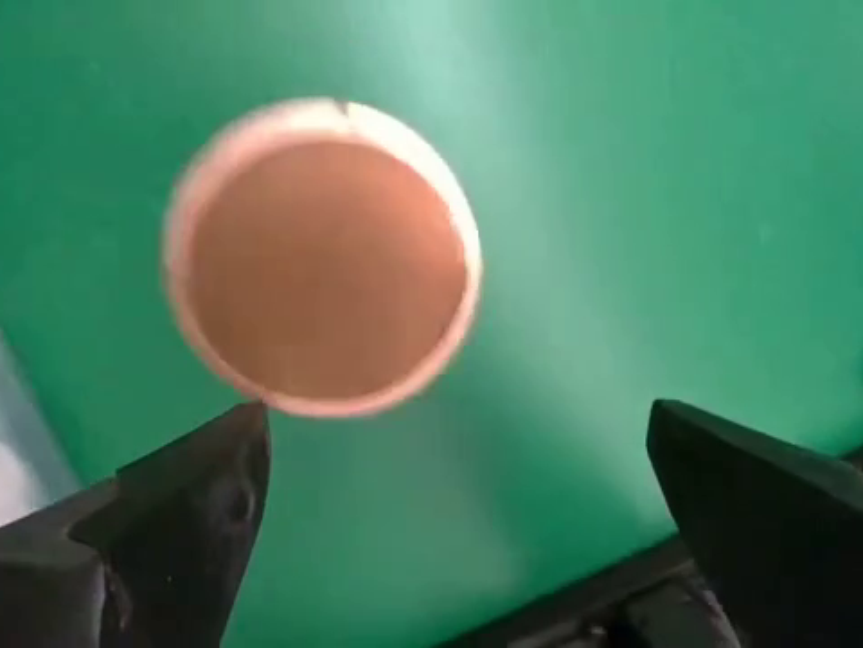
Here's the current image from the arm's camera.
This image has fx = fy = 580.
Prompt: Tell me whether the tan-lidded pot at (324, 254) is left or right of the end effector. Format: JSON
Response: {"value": "left"}

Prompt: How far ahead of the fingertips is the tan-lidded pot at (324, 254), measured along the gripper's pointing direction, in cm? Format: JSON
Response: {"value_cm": 1.9}

